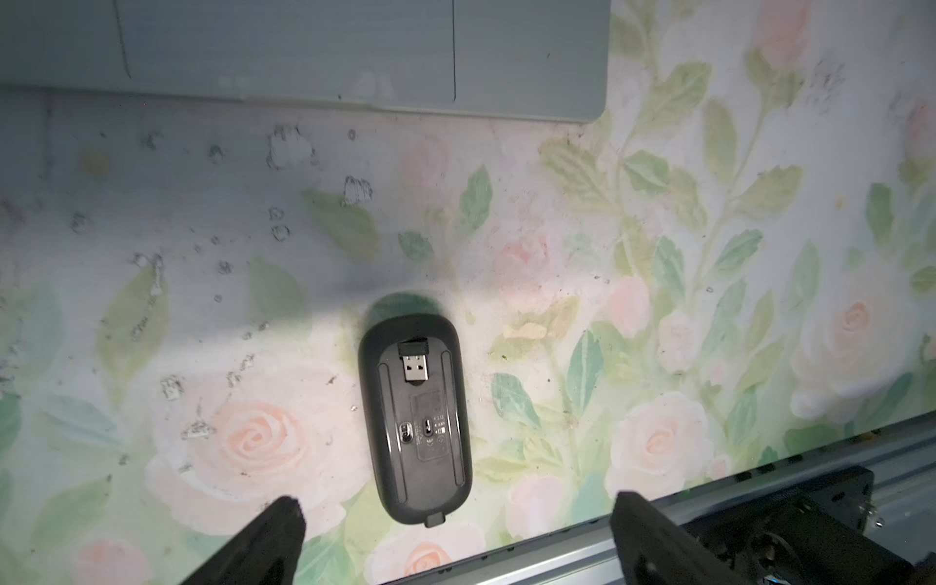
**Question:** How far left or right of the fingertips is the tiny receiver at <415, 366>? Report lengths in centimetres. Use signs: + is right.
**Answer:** -2.2

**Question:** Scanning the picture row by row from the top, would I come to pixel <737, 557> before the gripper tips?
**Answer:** no

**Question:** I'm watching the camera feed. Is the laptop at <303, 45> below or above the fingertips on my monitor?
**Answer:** above

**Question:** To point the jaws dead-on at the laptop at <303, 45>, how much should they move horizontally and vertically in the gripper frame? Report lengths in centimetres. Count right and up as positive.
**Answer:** -6.7, 12.1

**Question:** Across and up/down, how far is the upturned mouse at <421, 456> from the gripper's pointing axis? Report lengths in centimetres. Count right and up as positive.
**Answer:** -2.0, -5.7

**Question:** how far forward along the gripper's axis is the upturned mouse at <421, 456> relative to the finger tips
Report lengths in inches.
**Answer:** 2.5

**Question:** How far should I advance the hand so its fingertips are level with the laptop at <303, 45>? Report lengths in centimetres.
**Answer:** 11.5

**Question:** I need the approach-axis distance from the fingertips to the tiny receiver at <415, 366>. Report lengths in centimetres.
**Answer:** 7.9

